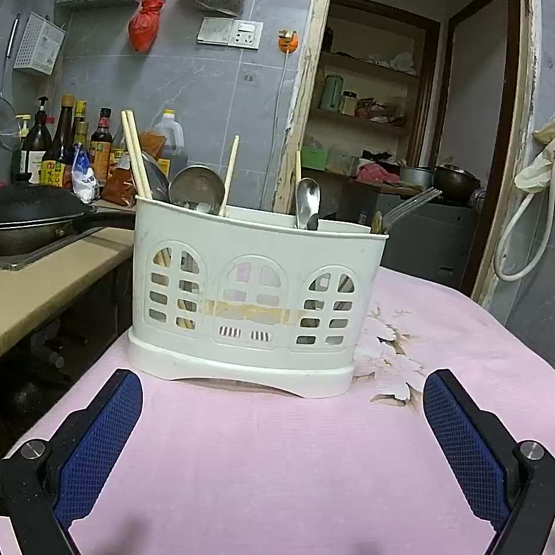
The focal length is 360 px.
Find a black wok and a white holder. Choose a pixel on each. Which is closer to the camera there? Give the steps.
Black wok: pixel (13, 220), depth ≈ 44.8 cm
White holder: pixel (242, 294), depth ≈ 23.6 cm
Comparison: 23.6 < 44.8
Closer: white holder
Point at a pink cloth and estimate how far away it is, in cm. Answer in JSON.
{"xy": [248, 512], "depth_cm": 15.3}
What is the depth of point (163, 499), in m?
0.149
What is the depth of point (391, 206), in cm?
133.4
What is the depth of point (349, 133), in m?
2.162
